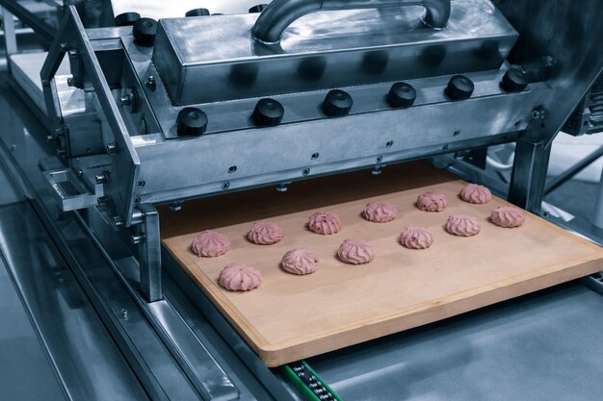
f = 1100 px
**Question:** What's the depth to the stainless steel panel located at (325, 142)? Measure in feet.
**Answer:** 4.7

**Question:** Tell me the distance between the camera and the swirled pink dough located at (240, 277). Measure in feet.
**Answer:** 4.4

